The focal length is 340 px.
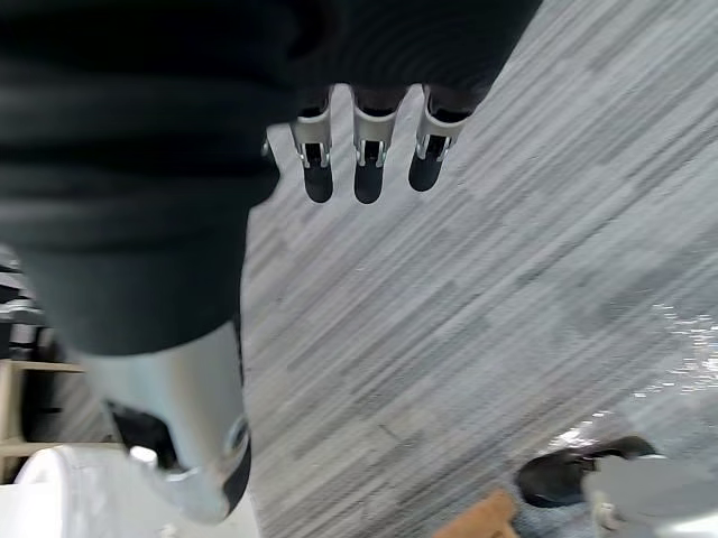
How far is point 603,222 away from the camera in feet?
1.94

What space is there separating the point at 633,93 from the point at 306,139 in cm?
76.1

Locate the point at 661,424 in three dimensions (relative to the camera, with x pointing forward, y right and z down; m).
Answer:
(0.499, 0.466, 0.214)

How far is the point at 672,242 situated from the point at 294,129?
667 millimetres

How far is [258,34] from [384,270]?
2.525ft

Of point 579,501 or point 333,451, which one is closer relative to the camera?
point 579,501

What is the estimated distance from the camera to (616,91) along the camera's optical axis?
0.62m

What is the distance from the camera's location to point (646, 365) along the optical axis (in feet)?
1.71

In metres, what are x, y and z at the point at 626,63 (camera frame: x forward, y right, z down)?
(0.622, 0.518, -0.410)

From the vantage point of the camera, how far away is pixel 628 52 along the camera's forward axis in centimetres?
62.4

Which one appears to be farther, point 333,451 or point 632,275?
point 333,451

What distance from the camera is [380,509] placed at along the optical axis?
70.2cm

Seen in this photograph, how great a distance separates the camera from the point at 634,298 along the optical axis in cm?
54.6

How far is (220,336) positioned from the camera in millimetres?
70

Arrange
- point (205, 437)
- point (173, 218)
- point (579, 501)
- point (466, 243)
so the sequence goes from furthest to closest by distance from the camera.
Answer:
point (466, 243), point (579, 501), point (205, 437), point (173, 218)

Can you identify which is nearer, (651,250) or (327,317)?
(651,250)

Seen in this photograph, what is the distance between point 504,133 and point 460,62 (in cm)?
77.1

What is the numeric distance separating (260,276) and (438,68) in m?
1.03

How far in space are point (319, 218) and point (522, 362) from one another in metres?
0.63

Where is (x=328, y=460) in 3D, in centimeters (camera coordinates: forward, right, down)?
(79.4, -5.2, 42.0)

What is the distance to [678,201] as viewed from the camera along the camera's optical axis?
1.772 feet

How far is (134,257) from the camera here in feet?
0.17

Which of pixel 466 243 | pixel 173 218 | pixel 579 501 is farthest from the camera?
pixel 466 243
